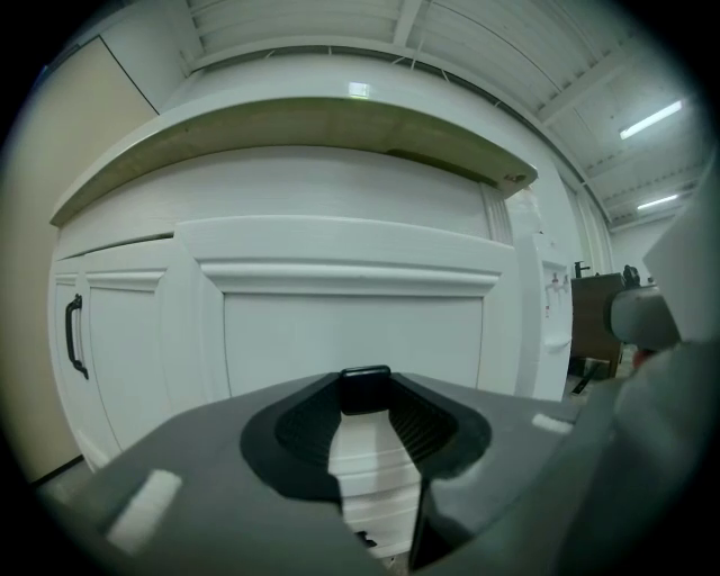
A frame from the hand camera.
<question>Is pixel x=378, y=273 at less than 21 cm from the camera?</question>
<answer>yes</answer>
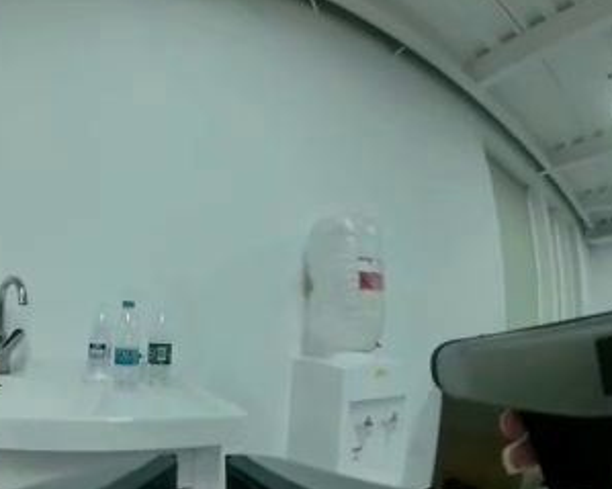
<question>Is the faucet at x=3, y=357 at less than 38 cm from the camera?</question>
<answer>no</answer>
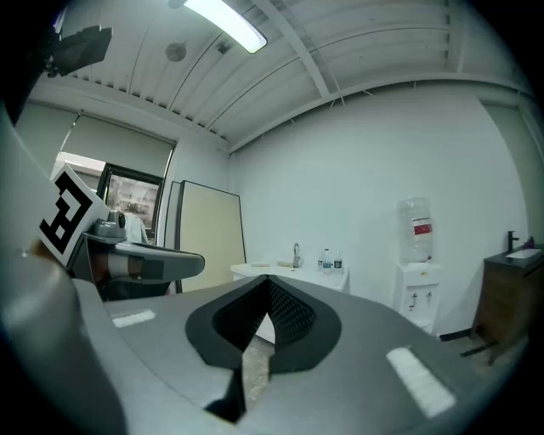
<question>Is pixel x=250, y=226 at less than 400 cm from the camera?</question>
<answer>yes</answer>
